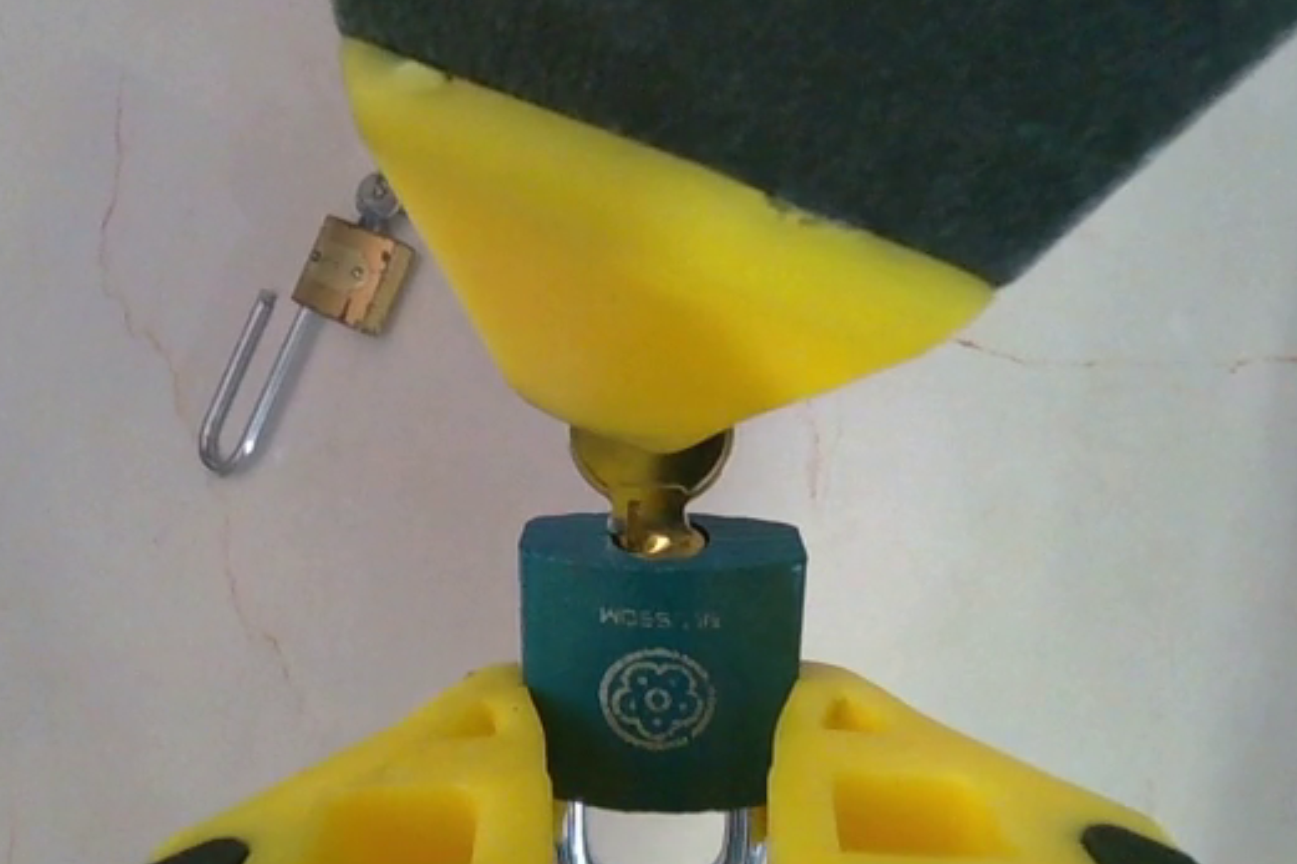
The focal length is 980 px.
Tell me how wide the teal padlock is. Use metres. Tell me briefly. About 0.024 meters.
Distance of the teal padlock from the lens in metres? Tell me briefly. Roughly 0.080 meters from the viewpoint.
